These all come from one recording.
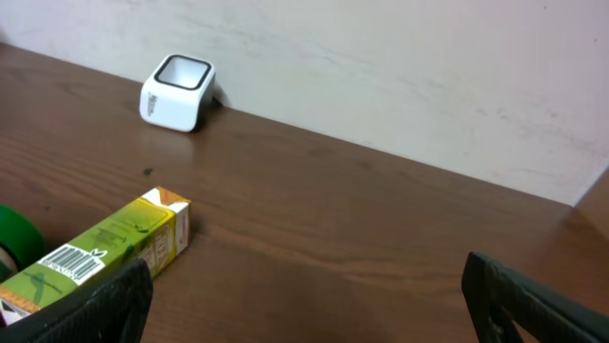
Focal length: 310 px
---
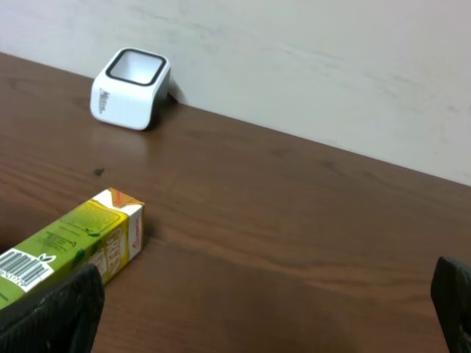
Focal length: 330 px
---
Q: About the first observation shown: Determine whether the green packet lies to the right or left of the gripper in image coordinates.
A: left
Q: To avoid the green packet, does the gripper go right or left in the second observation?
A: right
